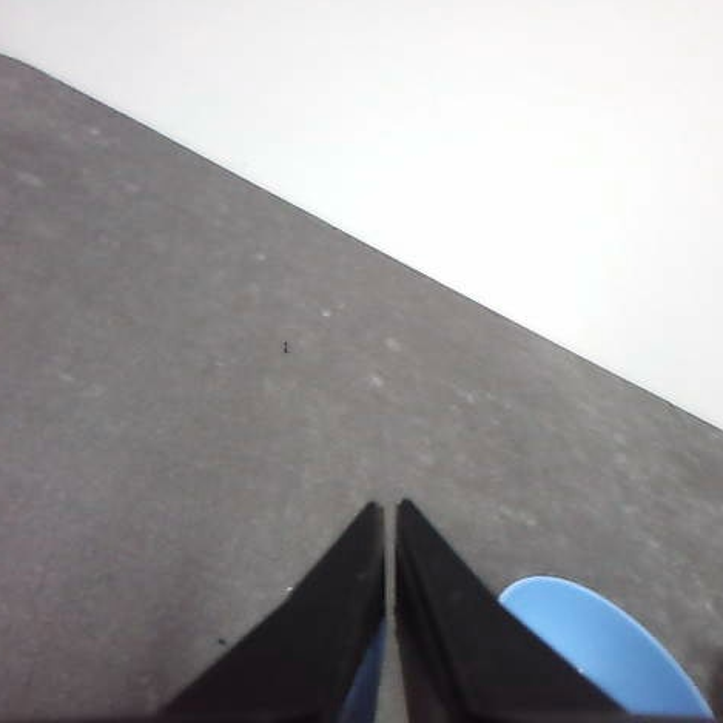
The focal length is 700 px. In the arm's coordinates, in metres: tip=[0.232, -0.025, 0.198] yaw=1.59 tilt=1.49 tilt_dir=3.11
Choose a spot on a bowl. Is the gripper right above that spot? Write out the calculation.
Bowl: pixel (569, 615)
Spot straight below the gripper: below the picture
Offset right in the picture ≈ 0.177 m
Offset up in the picture ≈ 0.170 m
Picture right, in the arm's axes = (cos(yaw), sin(yaw)) = (cos(1.59), sin(1.59)) = (-0.019, 1.000)
Picture up, in the arm's axes = (-sin(yaw), cos(yaw)) = (-1.000, -0.019)
Move = offset right × picture right + offset up × picture up = 0.177 × (-0.019, 1.000) + 0.170 × (-1.000, -0.019) = (-0.173, 0.174) m
New position = tip + move = (0.232, -0.025) + (-0.173, 0.174) = (0.059, 0.149) m
Length of the move = √((-0.173)² + 0.174²) = 0.245 m
Lined up (within 0.02 m)? 0.245 ≥ 0.02, so no
